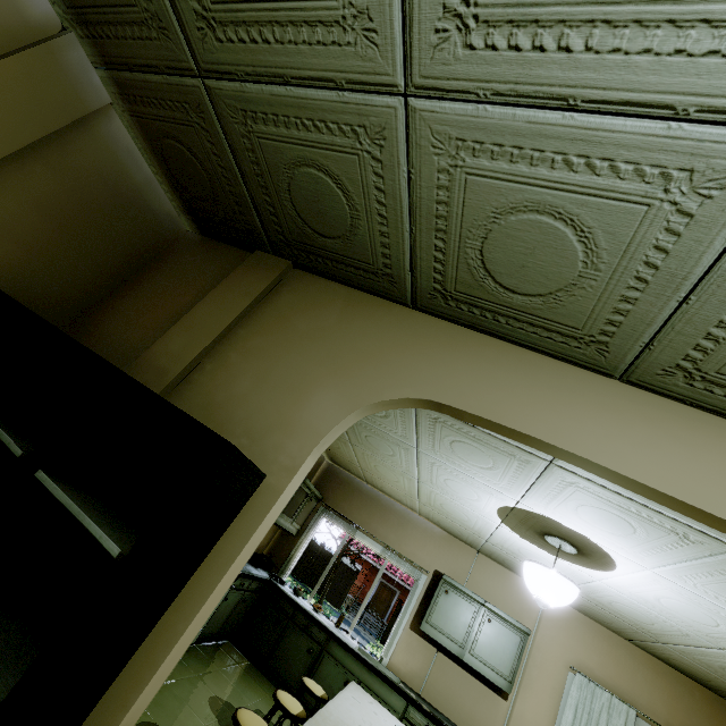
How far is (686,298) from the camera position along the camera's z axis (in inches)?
46.2

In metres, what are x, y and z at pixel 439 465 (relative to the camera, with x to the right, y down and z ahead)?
(0.76, 1.02, 3.61)

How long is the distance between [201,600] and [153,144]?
2.39 metres

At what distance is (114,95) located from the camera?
200 cm

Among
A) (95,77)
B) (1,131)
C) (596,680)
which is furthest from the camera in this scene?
(596,680)

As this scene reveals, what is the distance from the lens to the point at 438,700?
466cm

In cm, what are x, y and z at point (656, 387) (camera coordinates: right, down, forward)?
(121, 10, 149)

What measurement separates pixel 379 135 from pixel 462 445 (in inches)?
92.1

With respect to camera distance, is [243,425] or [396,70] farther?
[243,425]

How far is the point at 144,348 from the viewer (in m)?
2.08

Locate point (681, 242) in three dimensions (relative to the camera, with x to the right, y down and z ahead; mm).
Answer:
(930, -353, 1062)

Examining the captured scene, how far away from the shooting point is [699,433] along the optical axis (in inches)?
55.7

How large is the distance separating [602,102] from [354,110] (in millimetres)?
784

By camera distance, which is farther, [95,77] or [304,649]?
[304,649]

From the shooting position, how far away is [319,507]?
20.5 feet

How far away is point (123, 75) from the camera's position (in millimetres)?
1830

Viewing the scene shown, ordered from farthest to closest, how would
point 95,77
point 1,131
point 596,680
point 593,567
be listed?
point 596,680
point 593,567
point 95,77
point 1,131

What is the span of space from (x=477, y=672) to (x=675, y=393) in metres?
5.14

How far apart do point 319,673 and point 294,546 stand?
1.75 meters

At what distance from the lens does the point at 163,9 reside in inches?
55.8

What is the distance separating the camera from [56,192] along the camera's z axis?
6.59ft

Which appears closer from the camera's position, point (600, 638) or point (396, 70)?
point (396, 70)

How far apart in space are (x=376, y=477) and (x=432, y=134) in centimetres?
497
